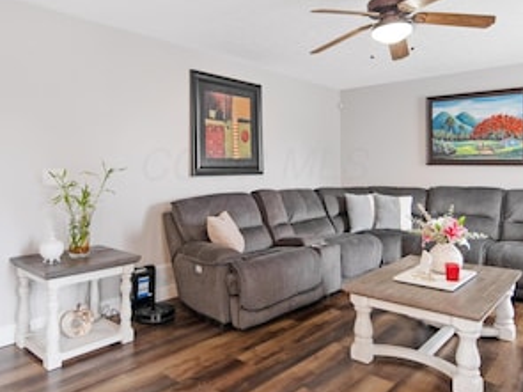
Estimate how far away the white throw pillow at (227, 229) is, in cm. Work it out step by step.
Edges: (225, 211), (225, 248)
True size: about 31.4 cm
Size in the image = 248 - 211 = 37 px
Focal length: about 410 px
Depth = focal length * true size / size in the image = 410 * 31.4 / 37 = 347.9 cm
